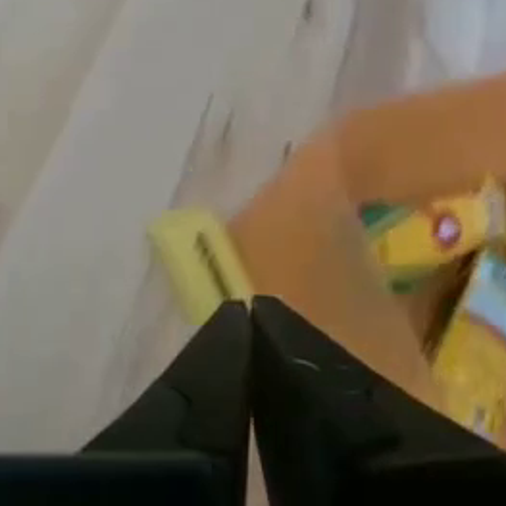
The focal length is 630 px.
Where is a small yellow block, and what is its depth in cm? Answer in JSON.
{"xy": [197, 264], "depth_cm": 20.2}
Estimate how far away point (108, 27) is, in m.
0.228
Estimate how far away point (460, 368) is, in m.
0.229
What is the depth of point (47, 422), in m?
0.175
